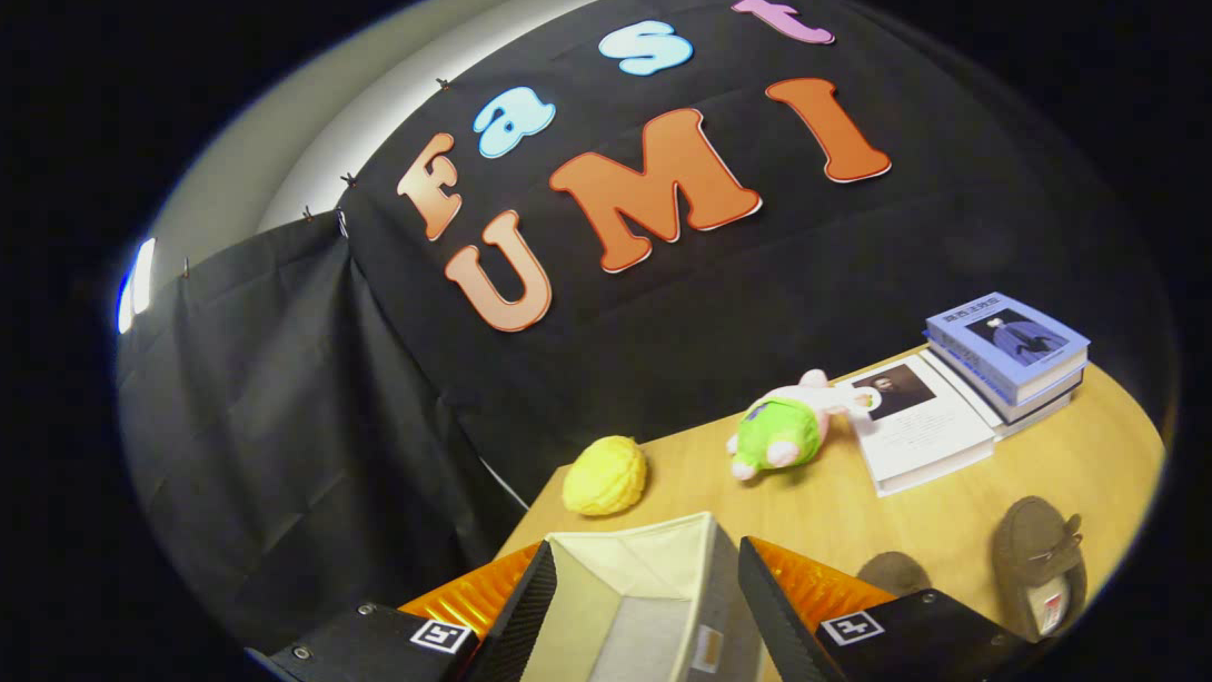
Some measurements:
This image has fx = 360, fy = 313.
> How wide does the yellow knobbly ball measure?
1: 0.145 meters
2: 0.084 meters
1
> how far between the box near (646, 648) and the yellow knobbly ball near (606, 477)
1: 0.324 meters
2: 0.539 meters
1
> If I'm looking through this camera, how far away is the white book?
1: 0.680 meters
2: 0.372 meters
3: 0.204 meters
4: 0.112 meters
2
